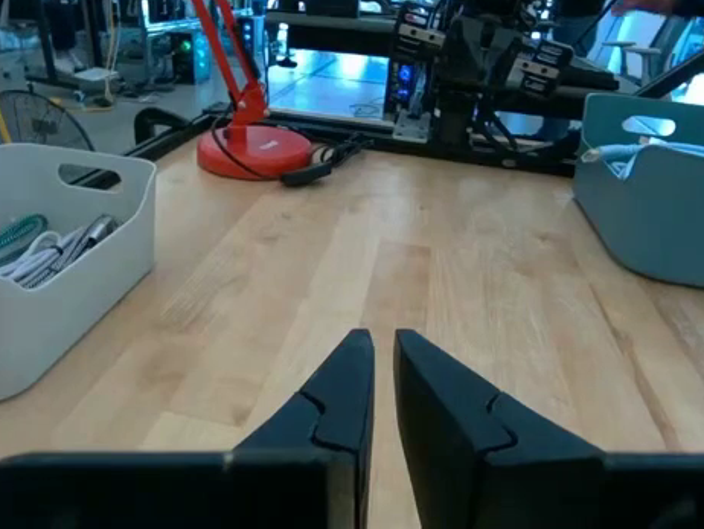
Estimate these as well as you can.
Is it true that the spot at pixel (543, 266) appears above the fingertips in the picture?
yes
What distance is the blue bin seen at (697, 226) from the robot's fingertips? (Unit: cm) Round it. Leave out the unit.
44
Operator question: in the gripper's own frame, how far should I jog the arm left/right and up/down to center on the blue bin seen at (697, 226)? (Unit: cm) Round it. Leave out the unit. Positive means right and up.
(30, -6)
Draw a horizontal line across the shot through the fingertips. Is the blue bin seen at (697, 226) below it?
no
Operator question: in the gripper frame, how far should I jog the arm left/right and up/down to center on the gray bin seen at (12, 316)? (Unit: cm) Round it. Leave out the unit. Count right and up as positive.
(-18, -6)
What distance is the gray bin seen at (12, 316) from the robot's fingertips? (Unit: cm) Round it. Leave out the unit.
23
